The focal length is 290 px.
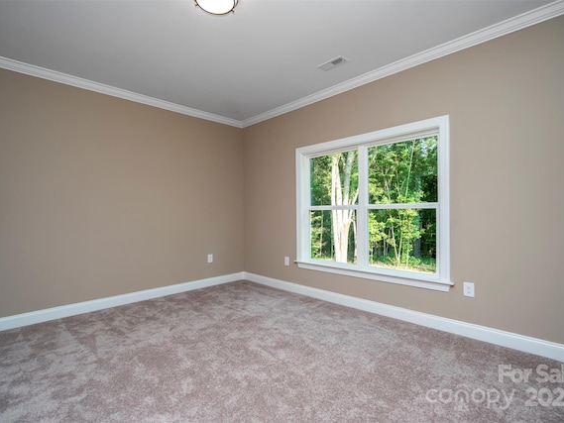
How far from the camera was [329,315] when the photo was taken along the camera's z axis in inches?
122

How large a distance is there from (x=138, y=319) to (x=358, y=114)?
331 cm

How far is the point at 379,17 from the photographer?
2.24 metres

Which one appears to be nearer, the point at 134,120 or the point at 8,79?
the point at 8,79

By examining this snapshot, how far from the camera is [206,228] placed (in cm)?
439

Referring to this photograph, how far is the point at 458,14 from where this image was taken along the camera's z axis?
221 centimetres

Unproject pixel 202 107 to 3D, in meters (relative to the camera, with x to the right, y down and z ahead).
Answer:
(-1.13, -1.49, 4.09)

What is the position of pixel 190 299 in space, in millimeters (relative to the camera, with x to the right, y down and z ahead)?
(-1177, 1138, 3695)

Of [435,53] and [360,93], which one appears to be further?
[360,93]

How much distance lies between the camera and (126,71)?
3.05 metres

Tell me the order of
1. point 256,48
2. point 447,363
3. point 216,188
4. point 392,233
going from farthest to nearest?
point 216,188
point 392,233
point 256,48
point 447,363

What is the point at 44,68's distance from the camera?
296cm

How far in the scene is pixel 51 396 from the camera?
68.6 inches

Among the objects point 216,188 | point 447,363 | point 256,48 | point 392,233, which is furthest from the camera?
point 216,188

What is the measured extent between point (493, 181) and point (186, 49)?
2.95 m

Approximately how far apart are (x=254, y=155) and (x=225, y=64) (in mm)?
1831

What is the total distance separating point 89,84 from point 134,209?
1.51m

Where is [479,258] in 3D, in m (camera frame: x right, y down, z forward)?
(1.72, 0.41, 2.48)

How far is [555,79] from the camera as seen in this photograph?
214cm

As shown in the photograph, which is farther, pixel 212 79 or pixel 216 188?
pixel 216 188

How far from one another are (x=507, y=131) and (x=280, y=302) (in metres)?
2.86

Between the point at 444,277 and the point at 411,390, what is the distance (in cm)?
124

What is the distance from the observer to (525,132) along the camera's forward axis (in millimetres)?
2258
